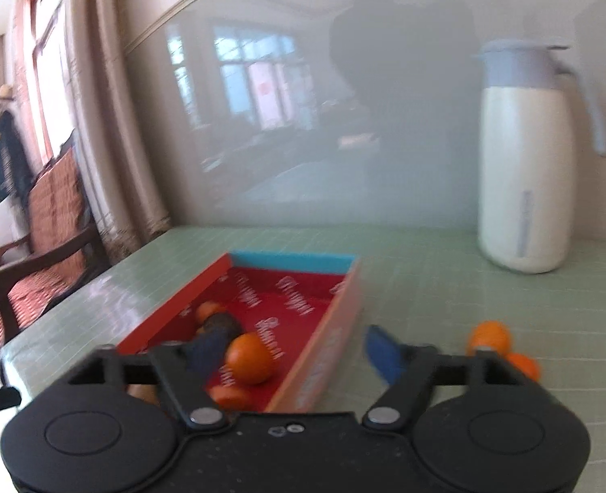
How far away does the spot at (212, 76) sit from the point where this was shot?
513 millimeters

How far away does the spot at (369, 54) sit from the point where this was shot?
369 millimeters

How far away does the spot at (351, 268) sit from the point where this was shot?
266 millimeters

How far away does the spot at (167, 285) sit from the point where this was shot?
425 millimeters

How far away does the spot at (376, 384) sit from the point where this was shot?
212 millimeters

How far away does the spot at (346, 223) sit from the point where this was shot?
513 millimeters

